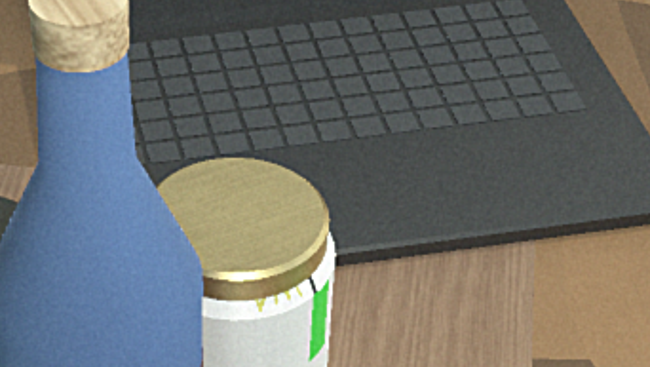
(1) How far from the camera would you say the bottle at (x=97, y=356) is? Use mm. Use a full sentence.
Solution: In camera coordinates, the bottle at (x=97, y=356) has a depth of 565mm.
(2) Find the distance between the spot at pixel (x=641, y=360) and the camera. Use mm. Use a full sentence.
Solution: From where the picture was taken, the spot at pixel (x=641, y=360) is about 841mm away.
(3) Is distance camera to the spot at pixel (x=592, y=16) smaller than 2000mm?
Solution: Yep.
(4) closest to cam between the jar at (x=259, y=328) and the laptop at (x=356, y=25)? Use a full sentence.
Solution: Weighing the jar at (x=259, y=328) against the laptop at (x=356, y=25) for camera distance, the nearer is the jar.
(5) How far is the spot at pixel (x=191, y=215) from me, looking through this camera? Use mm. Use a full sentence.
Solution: The spot at pixel (x=191, y=215) has a depth from the camera of 681mm.
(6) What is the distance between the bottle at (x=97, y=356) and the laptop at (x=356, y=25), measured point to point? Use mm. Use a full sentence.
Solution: Measured in 3D, the distance from the bottle at (x=97, y=356) to the laptop at (x=356, y=25) is 494mm.
